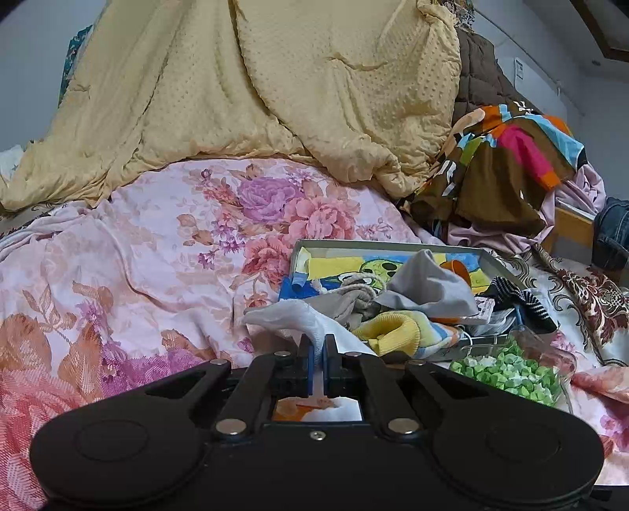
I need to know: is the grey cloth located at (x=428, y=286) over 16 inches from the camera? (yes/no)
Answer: no
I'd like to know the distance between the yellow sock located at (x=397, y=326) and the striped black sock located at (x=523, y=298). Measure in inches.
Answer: approx 7.3 inches
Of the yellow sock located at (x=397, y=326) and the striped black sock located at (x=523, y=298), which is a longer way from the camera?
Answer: My answer is the striped black sock.
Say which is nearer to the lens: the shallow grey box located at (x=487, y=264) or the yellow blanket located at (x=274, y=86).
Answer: The shallow grey box sits closer.
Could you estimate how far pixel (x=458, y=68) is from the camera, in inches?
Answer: I'd say 23.8 inches.
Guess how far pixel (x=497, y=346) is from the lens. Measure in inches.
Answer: The camera is 9.7 inches from pixel (x=497, y=346).
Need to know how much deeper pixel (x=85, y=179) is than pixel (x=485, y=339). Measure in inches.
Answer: by 6.0 inches
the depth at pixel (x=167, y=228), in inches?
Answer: Looks like 16.8 inches.
